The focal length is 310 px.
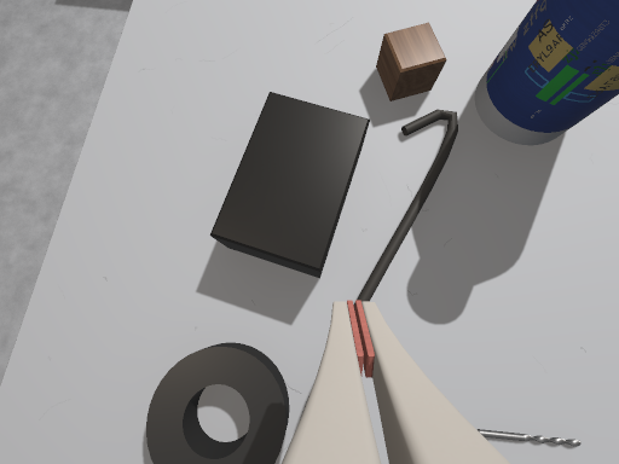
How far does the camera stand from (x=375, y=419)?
164 mm

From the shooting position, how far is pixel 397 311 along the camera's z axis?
0.177m

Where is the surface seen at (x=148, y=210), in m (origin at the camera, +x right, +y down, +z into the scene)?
(-0.101, -0.013, 0.194)

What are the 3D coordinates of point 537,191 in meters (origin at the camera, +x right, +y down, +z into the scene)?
(0.140, -0.025, 0.192)

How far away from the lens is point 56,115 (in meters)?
1.016

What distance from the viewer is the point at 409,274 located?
182 mm

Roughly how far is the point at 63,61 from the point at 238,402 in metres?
1.381

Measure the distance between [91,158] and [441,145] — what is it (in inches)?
8.88

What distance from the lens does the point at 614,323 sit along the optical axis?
173 millimetres

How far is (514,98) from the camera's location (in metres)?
0.175

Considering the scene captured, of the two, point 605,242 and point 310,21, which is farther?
point 310,21

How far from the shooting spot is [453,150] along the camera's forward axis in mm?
200

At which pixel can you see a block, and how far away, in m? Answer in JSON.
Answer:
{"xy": [291, 184], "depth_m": 0.158}

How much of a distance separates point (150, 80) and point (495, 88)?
0.224 m

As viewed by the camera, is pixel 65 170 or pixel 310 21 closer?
pixel 310 21

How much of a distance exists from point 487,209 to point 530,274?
4.4cm

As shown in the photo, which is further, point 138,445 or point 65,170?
point 65,170

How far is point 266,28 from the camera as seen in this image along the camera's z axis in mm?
226
